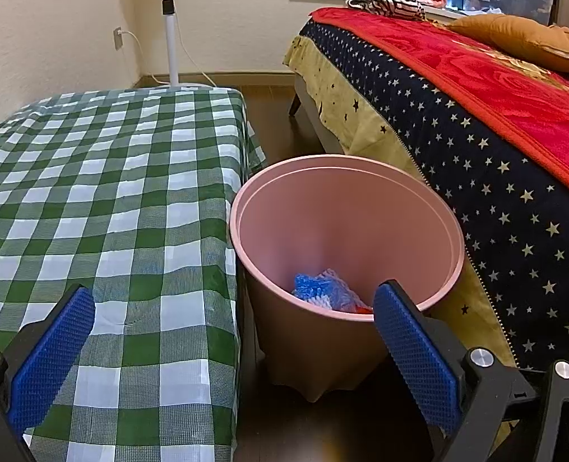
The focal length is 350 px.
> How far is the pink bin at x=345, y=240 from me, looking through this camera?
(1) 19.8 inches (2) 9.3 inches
(1) 19.8 inches
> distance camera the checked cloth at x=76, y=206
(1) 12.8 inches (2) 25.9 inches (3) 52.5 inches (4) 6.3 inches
(1) 12.8 inches
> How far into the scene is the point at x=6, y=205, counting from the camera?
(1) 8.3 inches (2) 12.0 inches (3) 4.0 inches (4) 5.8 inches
(2) 12.0 inches
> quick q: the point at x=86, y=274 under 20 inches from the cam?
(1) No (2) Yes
(2) Yes
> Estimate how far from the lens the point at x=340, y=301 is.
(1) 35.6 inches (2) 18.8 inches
(2) 18.8 inches
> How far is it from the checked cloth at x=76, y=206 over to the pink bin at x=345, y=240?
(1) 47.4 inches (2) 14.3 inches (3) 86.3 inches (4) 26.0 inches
(2) 14.3 inches
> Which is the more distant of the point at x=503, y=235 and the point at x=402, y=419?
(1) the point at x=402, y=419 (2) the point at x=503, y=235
(1) the point at x=402, y=419
